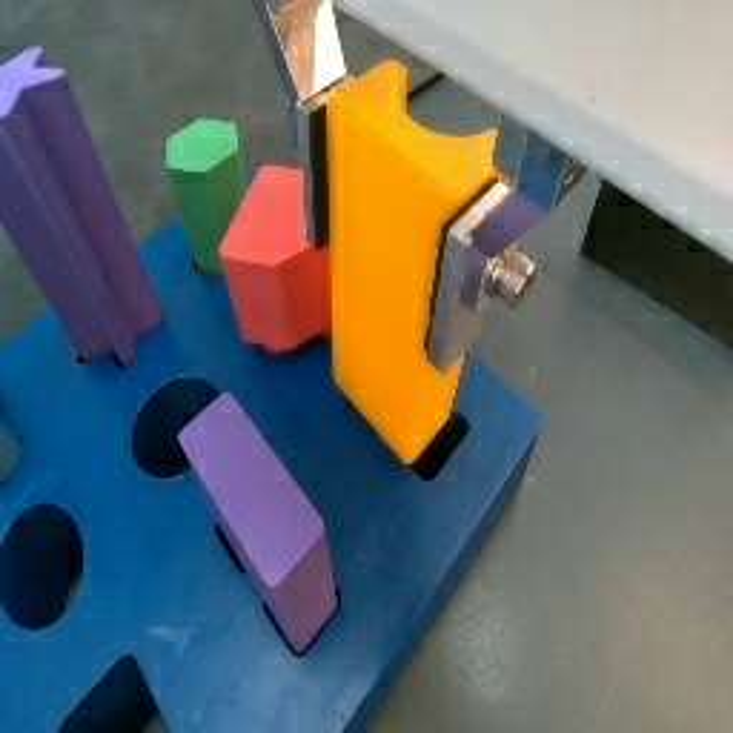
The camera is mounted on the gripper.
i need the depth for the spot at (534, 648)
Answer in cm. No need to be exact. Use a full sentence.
In camera coordinates, the spot at (534, 648) has a depth of 20cm.
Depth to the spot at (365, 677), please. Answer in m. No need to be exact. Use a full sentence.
The spot at (365, 677) has a depth from the camera of 0.16m.
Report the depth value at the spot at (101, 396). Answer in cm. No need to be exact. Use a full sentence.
From the lens, the spot at (101, 396) is about 22cm away.
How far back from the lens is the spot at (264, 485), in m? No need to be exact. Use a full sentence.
From where the picture was taken, the spot at (264, 485) is about 0.14m away.
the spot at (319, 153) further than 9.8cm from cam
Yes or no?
Yes.
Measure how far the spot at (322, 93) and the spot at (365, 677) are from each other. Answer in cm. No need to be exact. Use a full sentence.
Going straight from the spot at (322, 93) to the spot at (365, 677) covers 14cm.
